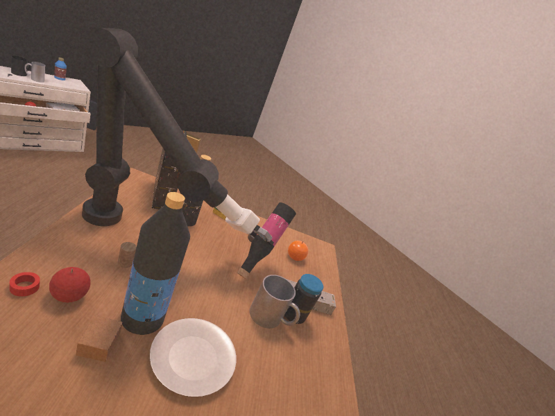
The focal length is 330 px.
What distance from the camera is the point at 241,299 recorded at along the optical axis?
0.85 metres

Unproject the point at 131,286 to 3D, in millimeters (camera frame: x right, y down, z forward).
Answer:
(-277, 148, 618)

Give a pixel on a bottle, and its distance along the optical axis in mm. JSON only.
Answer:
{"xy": [155, 267], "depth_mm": 582}

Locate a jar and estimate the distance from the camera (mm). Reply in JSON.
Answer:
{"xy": [305, 297], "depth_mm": 803}

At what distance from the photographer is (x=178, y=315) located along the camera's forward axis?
2.426 ft

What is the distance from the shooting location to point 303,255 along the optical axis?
1065 mm

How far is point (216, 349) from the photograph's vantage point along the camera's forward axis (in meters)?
0.70

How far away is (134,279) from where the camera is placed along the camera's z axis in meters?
0.61

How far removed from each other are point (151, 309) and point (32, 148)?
7.413ft

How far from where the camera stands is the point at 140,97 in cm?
71.0

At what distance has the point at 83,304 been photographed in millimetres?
675

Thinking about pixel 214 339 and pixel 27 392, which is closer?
pixel 27 392

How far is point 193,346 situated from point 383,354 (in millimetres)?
1540

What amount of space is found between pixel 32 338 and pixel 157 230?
303 mm

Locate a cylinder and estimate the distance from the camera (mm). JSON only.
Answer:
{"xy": [126, 254], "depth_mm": 776}

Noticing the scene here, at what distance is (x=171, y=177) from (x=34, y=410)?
64.4 centimetres

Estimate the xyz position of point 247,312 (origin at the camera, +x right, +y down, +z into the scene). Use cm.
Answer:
(-7.6, 26.3, 82.3)

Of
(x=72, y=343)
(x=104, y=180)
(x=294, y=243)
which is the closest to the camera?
(x=72, y=343)

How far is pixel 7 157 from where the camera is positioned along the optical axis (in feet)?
6.93

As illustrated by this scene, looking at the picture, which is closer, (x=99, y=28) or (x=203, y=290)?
(x=99, y=28)
